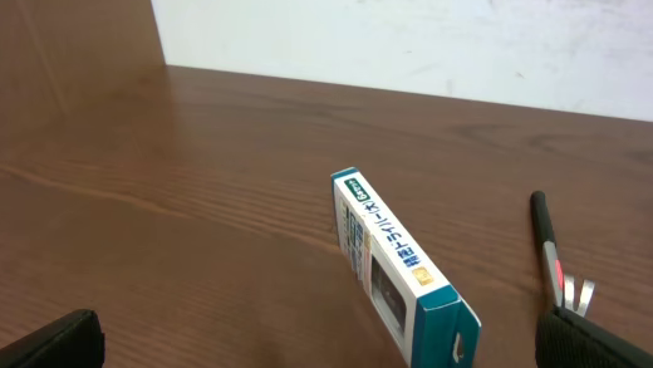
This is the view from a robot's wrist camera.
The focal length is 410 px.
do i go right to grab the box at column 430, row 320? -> yes
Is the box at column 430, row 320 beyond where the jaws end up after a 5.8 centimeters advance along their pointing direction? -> yes
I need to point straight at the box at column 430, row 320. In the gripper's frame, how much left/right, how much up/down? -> 5.0 centimeters to the right, then 8.2 centimeters down
